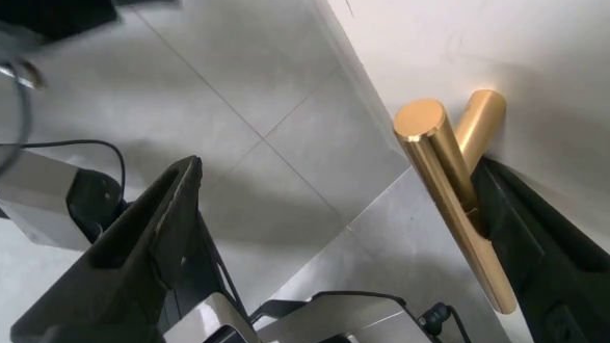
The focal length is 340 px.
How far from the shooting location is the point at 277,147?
0.922 m

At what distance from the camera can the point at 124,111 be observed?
733 millimetres

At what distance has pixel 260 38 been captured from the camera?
76.1 centimetres

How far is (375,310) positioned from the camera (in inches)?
30.20

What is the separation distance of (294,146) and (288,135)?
0.038 metres

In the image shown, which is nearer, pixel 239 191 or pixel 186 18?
pixel 186 18

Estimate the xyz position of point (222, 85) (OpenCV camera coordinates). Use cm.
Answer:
(-18.6, -19.5, 78.4)

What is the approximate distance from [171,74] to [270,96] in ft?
0.749

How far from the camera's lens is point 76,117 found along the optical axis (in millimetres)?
704

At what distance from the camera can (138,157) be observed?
79.0 centimetres

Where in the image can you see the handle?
[456, 191]

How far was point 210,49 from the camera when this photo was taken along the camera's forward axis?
73.2cm

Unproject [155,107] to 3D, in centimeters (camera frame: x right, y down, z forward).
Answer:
(-32.7, -14.0, 75.3)

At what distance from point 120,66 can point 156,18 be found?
12.0cm

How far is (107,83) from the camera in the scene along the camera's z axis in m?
0.695

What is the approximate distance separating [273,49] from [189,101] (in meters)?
0.224
